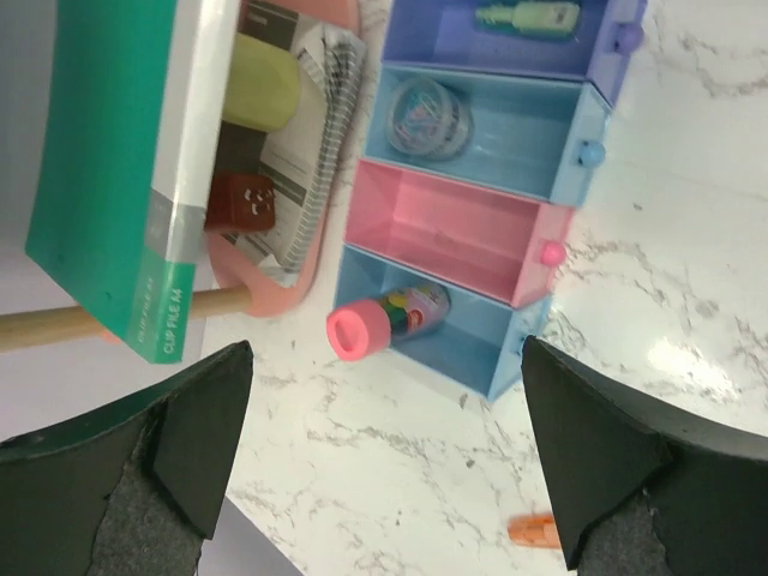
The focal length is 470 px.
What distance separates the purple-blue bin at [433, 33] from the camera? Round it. Around 41 centimetres.
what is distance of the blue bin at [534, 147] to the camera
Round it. Around 38 centimetres.
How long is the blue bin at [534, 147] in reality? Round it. Around 18 centimetres.
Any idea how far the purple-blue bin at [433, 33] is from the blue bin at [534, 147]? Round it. Around 14 centimetres.
